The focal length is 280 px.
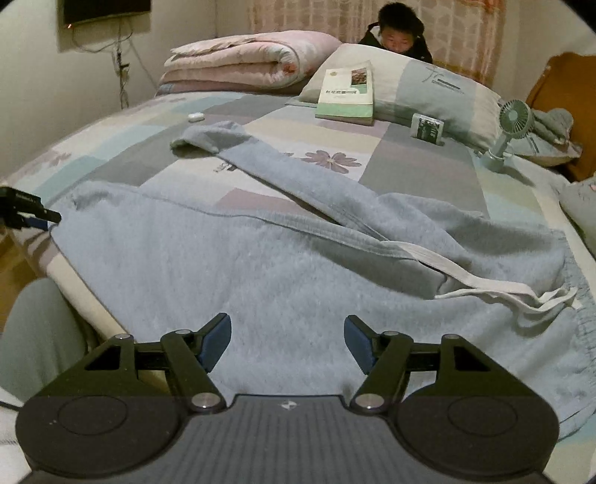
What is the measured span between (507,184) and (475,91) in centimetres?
38.7

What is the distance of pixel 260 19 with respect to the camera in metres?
1.924

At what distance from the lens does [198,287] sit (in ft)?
0.912

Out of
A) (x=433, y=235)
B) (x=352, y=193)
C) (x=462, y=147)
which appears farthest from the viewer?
(x=462, y=147)

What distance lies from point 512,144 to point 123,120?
4.708 feet

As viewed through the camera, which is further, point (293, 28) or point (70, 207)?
point (293, 28)

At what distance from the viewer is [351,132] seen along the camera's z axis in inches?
24.98

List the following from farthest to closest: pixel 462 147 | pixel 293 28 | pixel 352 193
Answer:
pixel 293 28 > pixel 462 147 > pixel 352 193

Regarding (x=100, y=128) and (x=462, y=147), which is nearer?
(x=462, y=147)

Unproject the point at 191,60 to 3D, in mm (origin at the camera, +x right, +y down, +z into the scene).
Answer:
(-469, -939, 1030)

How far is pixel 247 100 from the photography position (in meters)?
0.903

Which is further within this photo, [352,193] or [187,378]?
[352,193]

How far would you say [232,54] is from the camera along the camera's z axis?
91.2 centimetres

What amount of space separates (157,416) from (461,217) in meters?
0.337

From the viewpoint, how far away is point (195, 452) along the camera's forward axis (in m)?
0.040

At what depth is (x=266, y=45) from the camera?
0.834m

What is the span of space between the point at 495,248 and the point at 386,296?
0.164 metres

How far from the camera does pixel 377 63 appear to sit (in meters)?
0.702

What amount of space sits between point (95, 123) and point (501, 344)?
4.790 feet

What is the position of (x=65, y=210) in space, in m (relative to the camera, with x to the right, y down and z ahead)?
(-0.428, -0.087, 0.397)

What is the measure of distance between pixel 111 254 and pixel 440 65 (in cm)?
253.9

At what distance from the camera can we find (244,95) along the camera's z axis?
3.233 ft

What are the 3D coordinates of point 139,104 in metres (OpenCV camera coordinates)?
(-0.742, -0.750, 1.078)
